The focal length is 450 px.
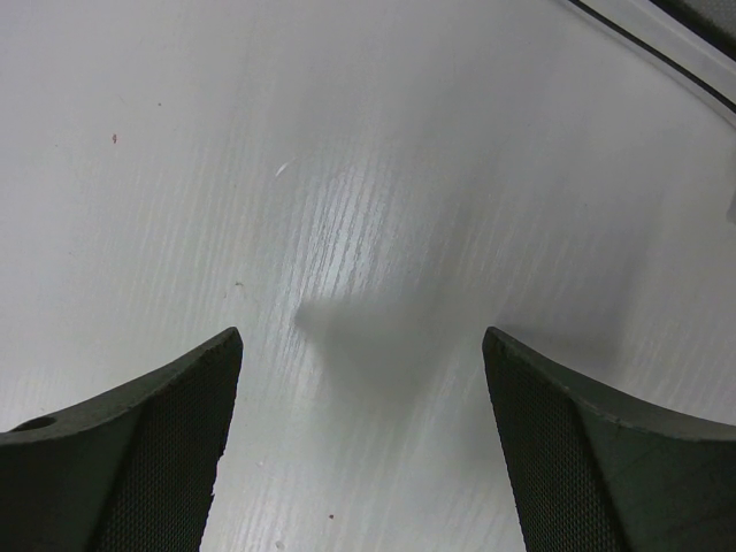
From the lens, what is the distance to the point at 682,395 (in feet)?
0.446

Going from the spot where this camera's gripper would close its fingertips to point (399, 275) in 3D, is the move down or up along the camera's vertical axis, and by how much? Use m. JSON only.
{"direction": "up", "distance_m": 0.021}

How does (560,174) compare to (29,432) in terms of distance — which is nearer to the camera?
(29,432)

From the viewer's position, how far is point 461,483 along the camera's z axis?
15.8cm

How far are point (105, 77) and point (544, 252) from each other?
7.39 inches

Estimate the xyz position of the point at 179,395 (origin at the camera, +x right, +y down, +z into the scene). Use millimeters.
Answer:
(-42, 27, 101)

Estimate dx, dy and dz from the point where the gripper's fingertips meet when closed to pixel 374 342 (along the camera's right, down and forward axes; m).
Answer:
(0.005, 0.003, 0.014)

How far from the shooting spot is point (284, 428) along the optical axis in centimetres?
17.7

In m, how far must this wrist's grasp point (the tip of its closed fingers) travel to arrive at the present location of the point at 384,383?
0.024

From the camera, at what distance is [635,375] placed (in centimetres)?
13.9

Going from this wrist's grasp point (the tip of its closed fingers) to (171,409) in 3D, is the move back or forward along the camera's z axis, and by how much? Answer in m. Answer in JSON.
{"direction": "back", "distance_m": 0.052}

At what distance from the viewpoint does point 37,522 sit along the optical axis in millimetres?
61

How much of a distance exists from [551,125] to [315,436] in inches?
5.42

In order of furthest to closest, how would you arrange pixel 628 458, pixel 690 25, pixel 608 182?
pixel 608 182
pixel 690 25
pixel 628 458

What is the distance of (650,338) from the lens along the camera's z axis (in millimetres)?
137

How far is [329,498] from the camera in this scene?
0.571 feet

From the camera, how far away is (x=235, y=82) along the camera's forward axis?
169 mm

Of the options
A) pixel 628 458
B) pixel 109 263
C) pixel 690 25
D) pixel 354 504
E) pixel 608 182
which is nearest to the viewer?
pixel 628 458

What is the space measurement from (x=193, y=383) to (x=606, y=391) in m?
0.093

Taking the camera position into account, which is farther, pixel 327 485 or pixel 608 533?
pixel 327 485

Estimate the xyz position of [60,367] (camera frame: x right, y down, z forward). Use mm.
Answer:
(-143, 42, 208)

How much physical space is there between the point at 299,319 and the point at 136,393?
0.082 metres

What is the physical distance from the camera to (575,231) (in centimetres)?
14.1

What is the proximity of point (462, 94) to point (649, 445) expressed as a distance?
0.119 m

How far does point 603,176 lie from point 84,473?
148mm

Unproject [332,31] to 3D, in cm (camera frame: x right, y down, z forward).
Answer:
(-1.2, -8.6, 15.7)

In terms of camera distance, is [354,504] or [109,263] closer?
[354,504]
